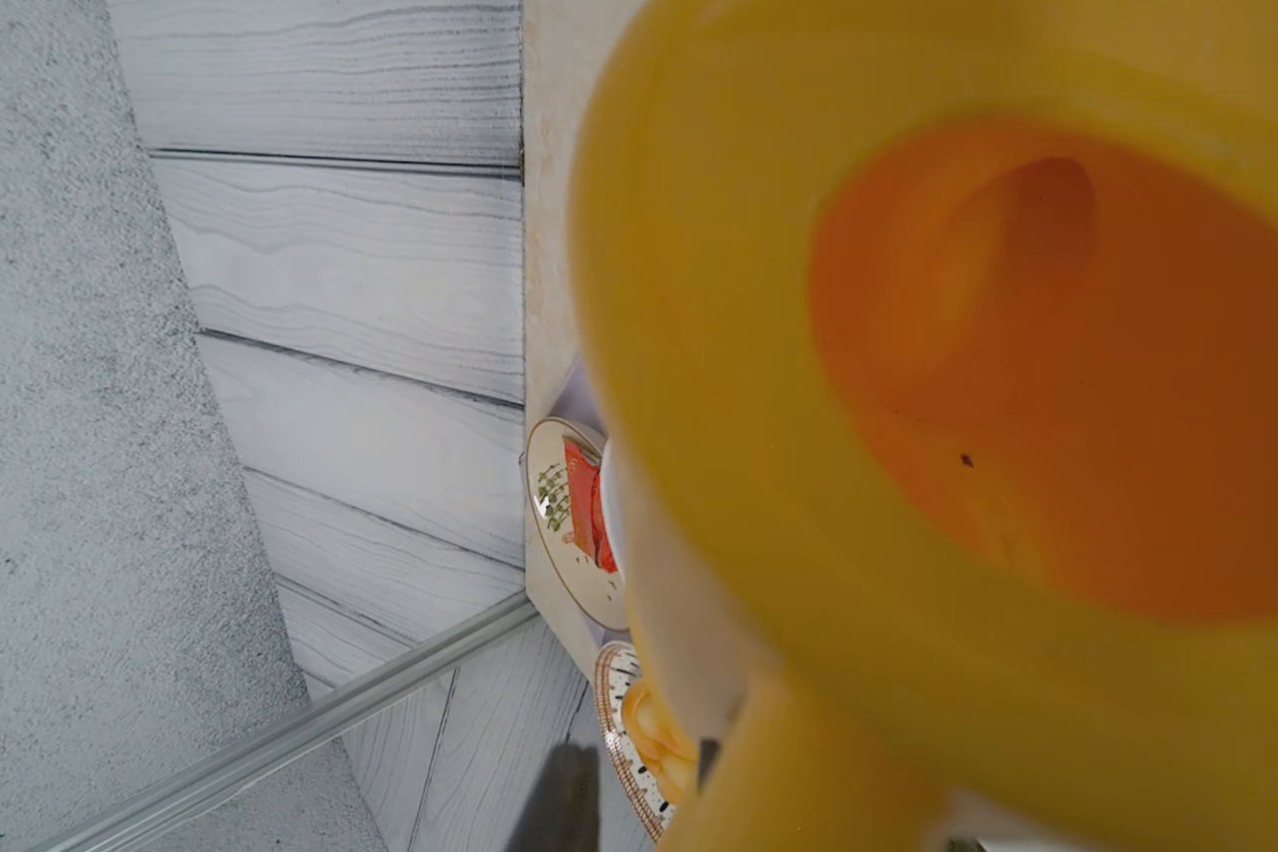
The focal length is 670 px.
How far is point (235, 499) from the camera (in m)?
0.575
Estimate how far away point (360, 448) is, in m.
0.618
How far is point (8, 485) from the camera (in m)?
0.468
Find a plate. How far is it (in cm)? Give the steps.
Pixel: (595, 584)
Edges: (553, 418), (590, 617)
Size in pixels = √((590 - 553)² + (617 - 418)²) = 202 px
Actual size ≈ 17.1 cm
Distance = focal length · actual size / size in pixels = 670 · 17.1 / 202 = 56.7 cm
